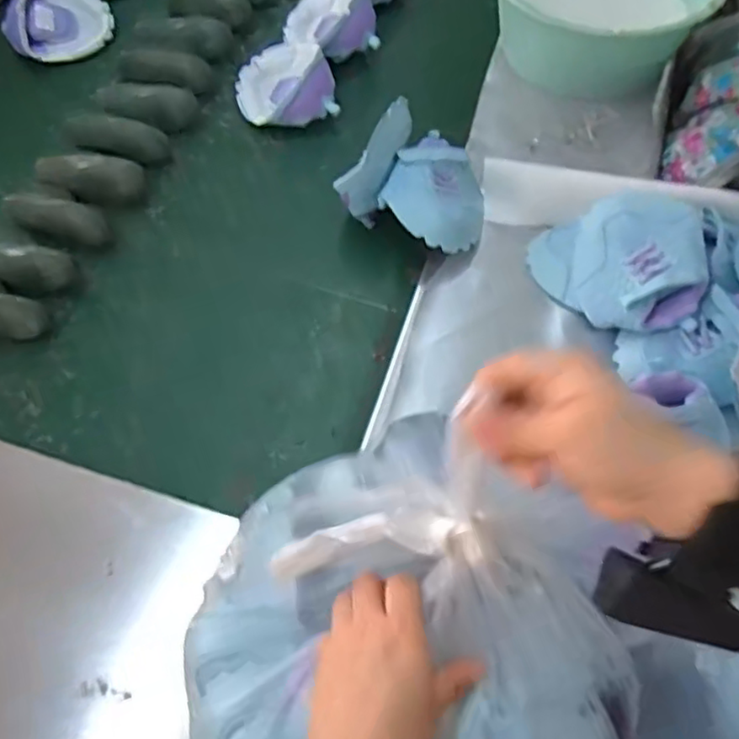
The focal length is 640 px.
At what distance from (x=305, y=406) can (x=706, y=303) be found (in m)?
0.434

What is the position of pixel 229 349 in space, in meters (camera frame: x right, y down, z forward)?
(-0.159, -0.022, 0.730)

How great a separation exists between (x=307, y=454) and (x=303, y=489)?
18.0cm

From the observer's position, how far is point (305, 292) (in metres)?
0.776

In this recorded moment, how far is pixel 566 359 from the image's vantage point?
299mm

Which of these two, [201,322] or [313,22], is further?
[313,22]

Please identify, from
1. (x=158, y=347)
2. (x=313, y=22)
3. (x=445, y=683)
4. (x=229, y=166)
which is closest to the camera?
(x=445, y=683)

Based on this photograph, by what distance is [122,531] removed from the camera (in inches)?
23.70

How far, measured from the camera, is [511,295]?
0.736 meters

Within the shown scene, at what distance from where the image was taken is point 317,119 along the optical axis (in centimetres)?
90.0

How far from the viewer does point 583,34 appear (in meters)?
0.811

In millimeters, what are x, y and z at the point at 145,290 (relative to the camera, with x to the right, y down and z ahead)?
(-268, -94, 769)

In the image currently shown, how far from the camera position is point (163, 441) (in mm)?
667

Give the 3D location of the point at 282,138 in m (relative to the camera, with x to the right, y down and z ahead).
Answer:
(-0.120, -0.319, 0.891)

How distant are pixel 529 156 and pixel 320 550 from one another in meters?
0.633

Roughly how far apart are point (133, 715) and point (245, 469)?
9.18 inches

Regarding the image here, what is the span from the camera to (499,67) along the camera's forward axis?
0.933 m

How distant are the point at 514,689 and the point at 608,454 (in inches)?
7.23

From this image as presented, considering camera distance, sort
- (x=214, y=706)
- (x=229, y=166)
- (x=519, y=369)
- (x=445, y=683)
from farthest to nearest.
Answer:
(x=229, y=166) → (x=214, y=706) → (x=445, y=683) → (x=519, y=369)

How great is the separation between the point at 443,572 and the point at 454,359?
13.40 inches

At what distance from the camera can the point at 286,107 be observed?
879mm

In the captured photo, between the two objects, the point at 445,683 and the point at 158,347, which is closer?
the point at 445,683

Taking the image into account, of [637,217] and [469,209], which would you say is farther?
[469,209]
